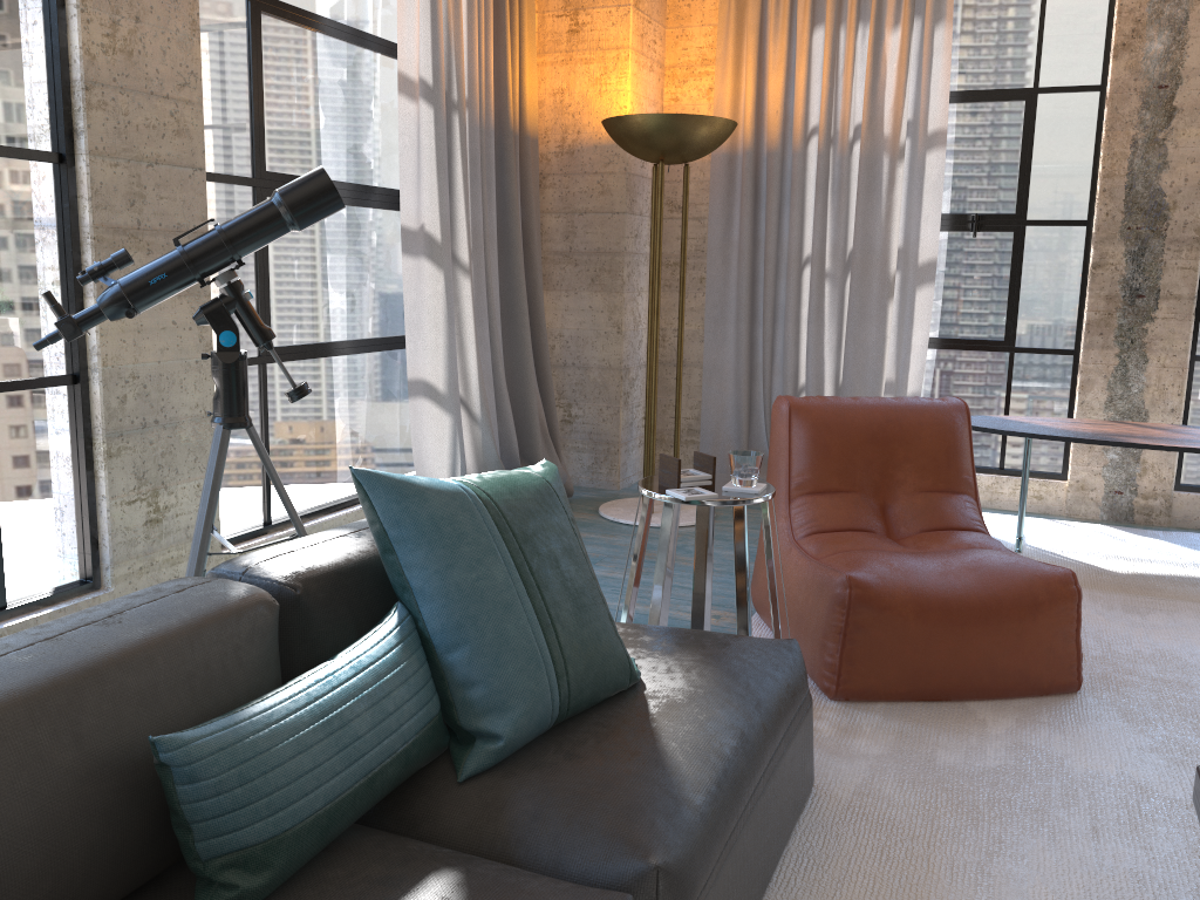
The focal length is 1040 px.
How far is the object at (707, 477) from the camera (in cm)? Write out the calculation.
Opposite edges: (659, 485), (763, 489)
Real span ≈ 26.8 cm
Span in the image = √((763 − 659)² + (489 − 485)²) = 104 px
Distance = focal length × real span ÷ span in the image = 1040 × 26.8 ÷ 104 = 268.0 cm
